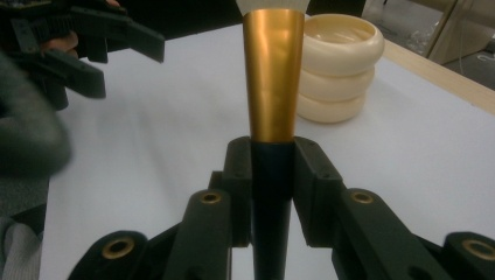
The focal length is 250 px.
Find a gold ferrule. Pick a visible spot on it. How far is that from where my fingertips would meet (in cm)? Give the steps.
Where the fingertips would meet: pixel (267, 154), depth ≈ 11.2 cm
Gold ferrule: pixel (273, 26), depth ≈ 7.3 cm
Forward = object depth − fingertip depth = 7.3 − 11.2 = -3.9 cm
Right of the fingertips ≈ -0.1 cm
Down from the fingertips ≈ -4.0 cm
Total distance = √(forward² + right² + down²) = √((-3.9)² + (-0.1)² + (-4.0)²) = 5.6 cm
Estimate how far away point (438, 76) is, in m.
0.416
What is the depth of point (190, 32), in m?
0.552
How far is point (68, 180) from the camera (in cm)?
26.6
